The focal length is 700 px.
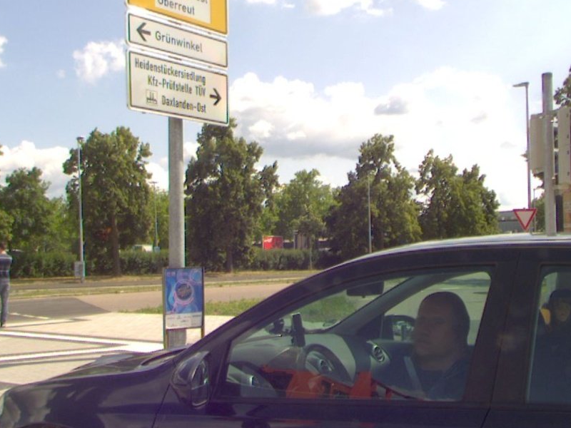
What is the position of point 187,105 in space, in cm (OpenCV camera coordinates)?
(-146, -154, 1040)

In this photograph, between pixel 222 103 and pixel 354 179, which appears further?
pixel 354 179

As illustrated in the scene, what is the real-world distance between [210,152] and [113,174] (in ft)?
29.4

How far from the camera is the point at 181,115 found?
10371mm

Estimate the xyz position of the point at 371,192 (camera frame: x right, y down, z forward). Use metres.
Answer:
(8.17, -1.96, 67.63)

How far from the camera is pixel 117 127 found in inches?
1887

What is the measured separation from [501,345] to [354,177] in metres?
67.1

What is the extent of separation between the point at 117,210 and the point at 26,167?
9.39 m

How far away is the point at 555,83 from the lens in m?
7.75

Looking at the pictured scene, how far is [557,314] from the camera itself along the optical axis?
2.02 m

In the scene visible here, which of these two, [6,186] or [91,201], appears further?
[6,186]

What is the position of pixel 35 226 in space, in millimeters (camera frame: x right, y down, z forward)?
(-17775, 868, 49147)

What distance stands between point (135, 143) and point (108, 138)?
1908mm

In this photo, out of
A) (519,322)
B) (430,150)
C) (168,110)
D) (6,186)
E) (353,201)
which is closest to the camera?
(519,322)

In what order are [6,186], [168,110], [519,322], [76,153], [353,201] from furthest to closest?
[353,201]
[6,186]
[76,153]
[168,110]
[519,322]

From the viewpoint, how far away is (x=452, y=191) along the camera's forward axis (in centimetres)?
7420

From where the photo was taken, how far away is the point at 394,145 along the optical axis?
69861 mm

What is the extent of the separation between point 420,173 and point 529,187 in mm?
44933

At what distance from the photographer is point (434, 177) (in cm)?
7415

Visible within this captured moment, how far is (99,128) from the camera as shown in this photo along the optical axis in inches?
1787

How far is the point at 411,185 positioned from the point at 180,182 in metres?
24.7

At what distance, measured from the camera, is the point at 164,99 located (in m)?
10.1
